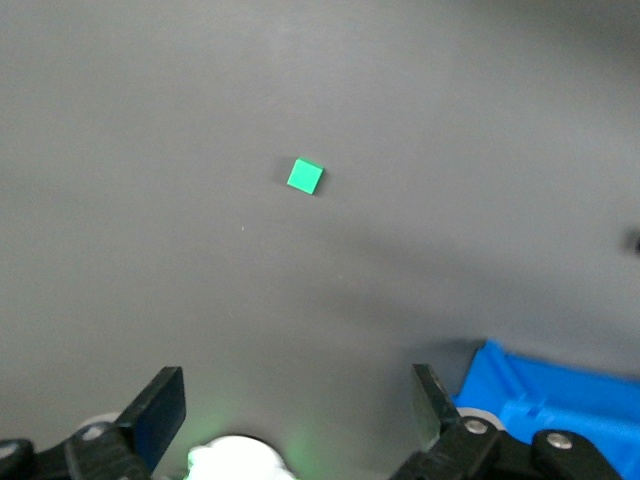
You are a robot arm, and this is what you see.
Query: What is the depth gap between the gripper fingertips and the green cube located at 305,174, along the approach direction only? Roughly is fine.
Result: ~35 cm
Query: What is the vertical displacement of the green cube located at 305,174 from the gripper axis in the gripper frame? Roughly is fine.
Result: 12 cm up
